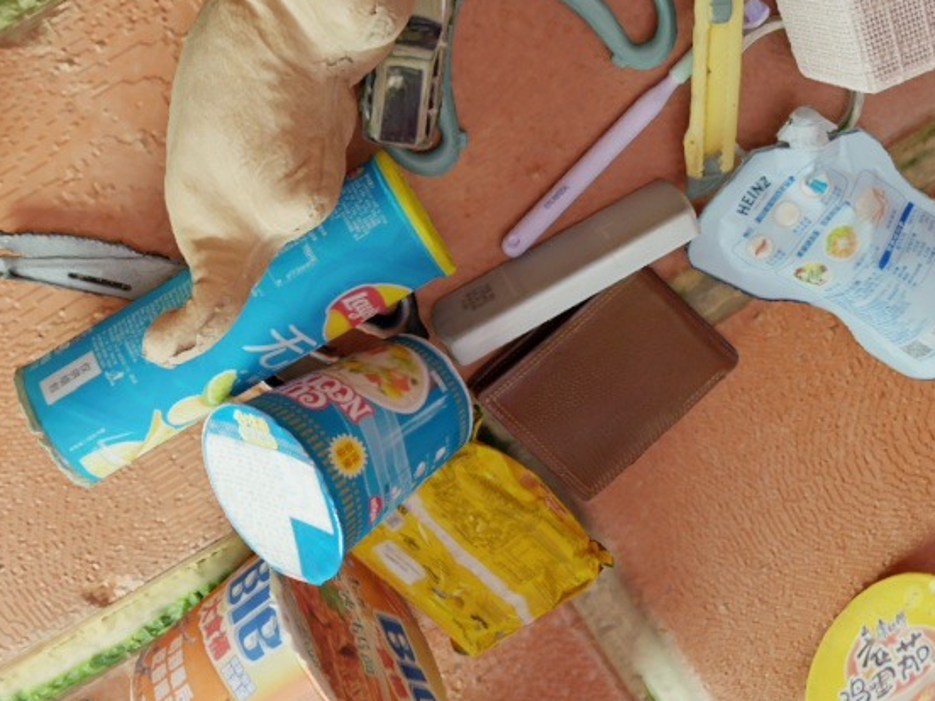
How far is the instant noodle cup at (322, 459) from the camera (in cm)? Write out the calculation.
Edges: (219, 505), (473, 406)
Real size across the view ≈ 13.6 cm
Size in pixels = √((473 − 219)² + (505 − 406)²) = 273 px
Focal length ≈ 1550 px
Depth = focal length × real size ÷ size in pixels = 1550 × 13.6 ÷ 273 = 77.2 cm
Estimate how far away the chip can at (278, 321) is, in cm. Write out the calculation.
Edges: (33, 433), (421, 204)
Real size across the view ≈ 22.2 cm
Size in pixels = √((421 − 33)² + (433 − 204)²) = 451 px
Depth = focal length × real size ÷ size in pixels = 1550 × 22.2 ÷ 451 = 76.3 cm
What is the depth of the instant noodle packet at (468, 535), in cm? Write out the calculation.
Edges: (419, 485), (543, 615)
Real size across the view ≈ 9.9 cm
Size in pixels = √((543 − 419)² + (615 − 485)²) = 180 px
Depth = focal length × real size ÷ size in pixels = 1550 × 9.9 ÷ 180 = 85.2 cm
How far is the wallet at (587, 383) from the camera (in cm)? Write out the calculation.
Edges: (520, 449), (681, 298)
Real size across the view ≈ 12.3 cm
Size in pixels = √((681 − 520)² + (449 − 298)²) = 221 px
Depth = focal length × real size ÷ size in pixels = 1550 × 12.3 ÷ 221 = 86.3 cm
